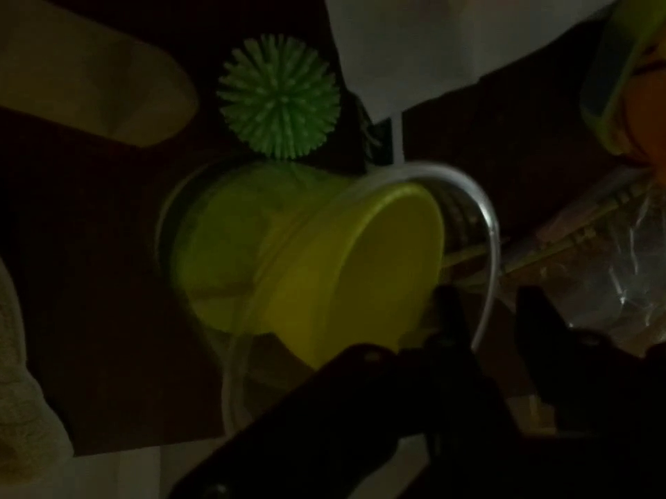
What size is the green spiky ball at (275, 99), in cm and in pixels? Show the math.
Physical size ≈ 3.9 cm
Edges: (247, 144), (310, 48)
Size in pixels = √((310 − 247)² + (144 − 48)²) = 115 px
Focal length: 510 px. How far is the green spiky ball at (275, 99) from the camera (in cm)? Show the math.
Distance = focal length × physical size / size in pixels = 510 × 3.9 / 115 = 17.3 cm
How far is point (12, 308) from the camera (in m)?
0.222
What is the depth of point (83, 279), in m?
0.232
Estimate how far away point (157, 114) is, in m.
0.161
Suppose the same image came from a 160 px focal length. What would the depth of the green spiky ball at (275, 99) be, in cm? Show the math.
Distance = focal length × physical size / size in pixels = 160 × 3.9 / 115 = 5.4 cm
